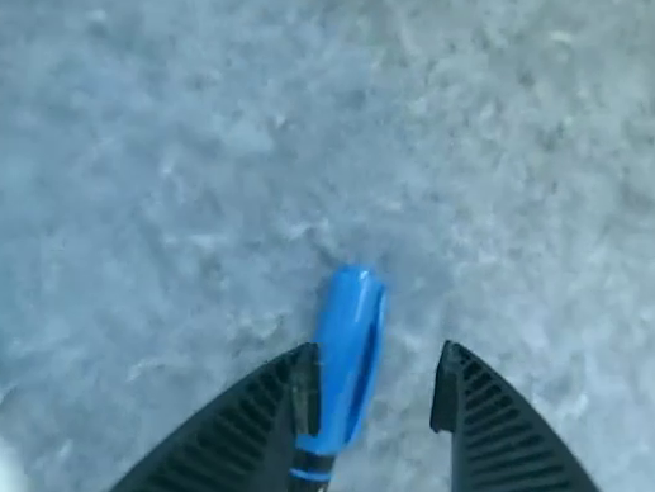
d(the surface at column 103, row 5, the surface at column 627, row 247) = 13.6 centimeters.
depth at the surface at column 598, row 415 = 13.4 centimeters.
the surface at column 292, row 221 camera depth = 13.7 centimeters.
distance the surface at column 232, row 241 to the surface at column 515, row 375 = 7.5 centimeters.
spatial distance the surface at column 598, row 415 to the surface at column 433, row 155 = 7.4 centimeters.
depth of the surface at column 627, row 247 = 13.3 centimeters.
